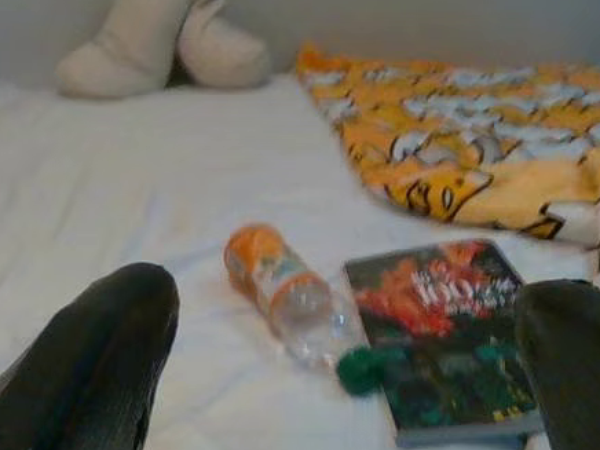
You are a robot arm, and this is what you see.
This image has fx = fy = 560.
Prompt: What is the Euclidean distance between the white quilted bed at (63, 223) and the surface at (310, 73)? Use a full sentence.
Response: The actual distance between the white quilted bed at (63, 223) and the surface at (310, 73) is close to 83.5 centimeters.

Prompt: Which is farther from the spot the photo was taken from, the beige plush toy at (160, 30) or the dark book at (446, 339)? Use a full sentence.
Response: Comparing the beige plush toy at (160, 30) with the dark book at (446, 339), the object at greater depth is the beige plush toy.

Prompt: Distance of the plastic bottle at (285, 297) from the lens? Use a full sentence.
Response: The camera's distance to the plastic bottle at (285, 297) comes out to 42.6 centimeters.

Prompt: In this picture, how far from the camera is the white quilted bed at (63, 223)? Use a full sentence.
Response: The camera is separated from the white quilted bed at (63, 223) by 63.2 centimeters.

Prompt: Estimate depth: the surface at (63, 121). Use a full sentence.
Response: Relative to the camera, the surface at (63, 121) sits at a depth of 100.5 centimeters.

Prompt: Estimate the true distance between the beige plush toy at (160, 30) and the dark book at (446, 339). Use a full sentence.
Response: The segment joining the beige plush toy at (160, 30) and the dark book at (446, 339) has a length of 101.9 centimeters.

